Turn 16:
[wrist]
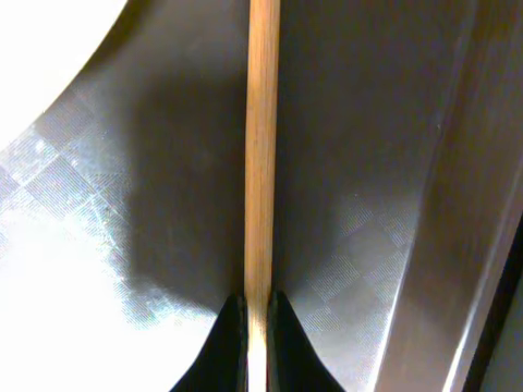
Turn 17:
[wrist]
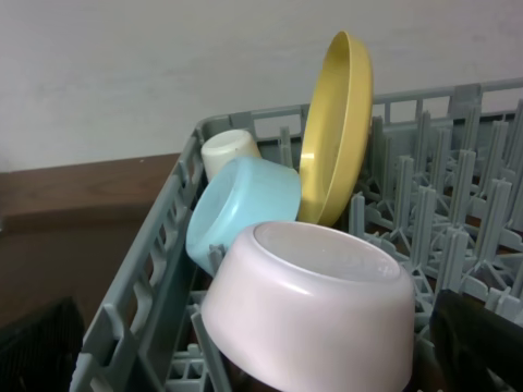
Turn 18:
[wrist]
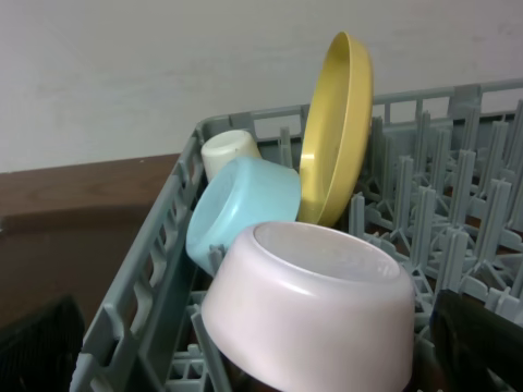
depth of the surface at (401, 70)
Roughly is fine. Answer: 55 cm.
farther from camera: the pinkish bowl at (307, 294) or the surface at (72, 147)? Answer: The surface at (72, 147).
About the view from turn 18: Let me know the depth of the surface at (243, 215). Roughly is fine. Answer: 25 cm.
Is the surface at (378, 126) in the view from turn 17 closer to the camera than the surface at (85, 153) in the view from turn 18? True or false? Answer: True.
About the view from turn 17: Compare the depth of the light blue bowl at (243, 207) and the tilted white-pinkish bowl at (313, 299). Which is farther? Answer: The light blue bowl.
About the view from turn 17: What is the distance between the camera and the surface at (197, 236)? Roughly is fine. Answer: 28 cm.
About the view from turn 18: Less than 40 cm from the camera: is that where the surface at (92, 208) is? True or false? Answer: False.
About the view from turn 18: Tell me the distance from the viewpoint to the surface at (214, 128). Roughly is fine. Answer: 46 cm.
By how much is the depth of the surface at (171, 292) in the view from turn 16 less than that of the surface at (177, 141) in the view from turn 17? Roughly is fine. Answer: 54 cm.
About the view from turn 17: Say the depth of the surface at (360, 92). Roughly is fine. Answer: 25 cm.
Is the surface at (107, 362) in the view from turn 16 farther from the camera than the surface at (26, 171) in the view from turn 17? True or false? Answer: False.
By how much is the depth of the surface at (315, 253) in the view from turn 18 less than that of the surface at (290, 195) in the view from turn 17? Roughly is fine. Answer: 8 cm.
